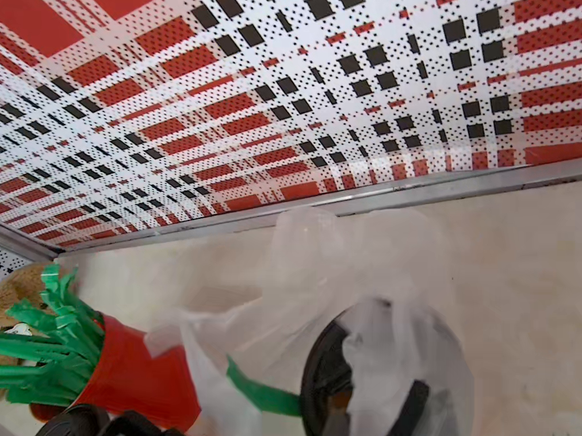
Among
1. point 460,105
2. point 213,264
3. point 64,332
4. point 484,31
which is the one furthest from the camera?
point 213,264

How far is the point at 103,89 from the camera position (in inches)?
19.85

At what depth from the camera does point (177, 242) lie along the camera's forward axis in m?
0.702

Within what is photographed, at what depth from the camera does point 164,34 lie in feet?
1.386

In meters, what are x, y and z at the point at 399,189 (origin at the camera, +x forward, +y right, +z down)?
(0.517, 0.151, -0.036)

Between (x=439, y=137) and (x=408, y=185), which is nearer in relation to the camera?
(x=439, y=137)

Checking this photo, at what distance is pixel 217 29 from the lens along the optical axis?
403 millimetres

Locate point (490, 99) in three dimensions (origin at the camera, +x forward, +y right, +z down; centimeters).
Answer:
(40.5, 22.2, -12.3)

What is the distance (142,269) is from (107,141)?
22.1 cm

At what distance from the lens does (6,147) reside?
2.107 ft

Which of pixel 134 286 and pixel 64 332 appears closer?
pixel 64 332

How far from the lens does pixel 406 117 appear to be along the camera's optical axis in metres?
0.459

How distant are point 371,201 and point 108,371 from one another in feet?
1.169

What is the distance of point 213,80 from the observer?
46.2 centimetres

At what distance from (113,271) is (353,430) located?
2.467 ft

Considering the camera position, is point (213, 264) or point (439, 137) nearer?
point (439, 137)

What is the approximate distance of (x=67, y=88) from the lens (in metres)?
0.513

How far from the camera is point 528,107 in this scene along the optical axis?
39.9 centimetres

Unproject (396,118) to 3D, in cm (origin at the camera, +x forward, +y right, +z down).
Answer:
(46.2, 13.1, -11.4)

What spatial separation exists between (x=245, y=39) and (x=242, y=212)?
315 mm

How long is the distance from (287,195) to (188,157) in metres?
0.160

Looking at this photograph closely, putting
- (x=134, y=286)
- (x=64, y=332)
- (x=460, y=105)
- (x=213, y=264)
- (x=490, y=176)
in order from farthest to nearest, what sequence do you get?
(x=134, y=286), (x=213, y=264), (x=490, y=176), (x=460, y=105), (x=64, y=332)

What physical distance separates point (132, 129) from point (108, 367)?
301 millimetres
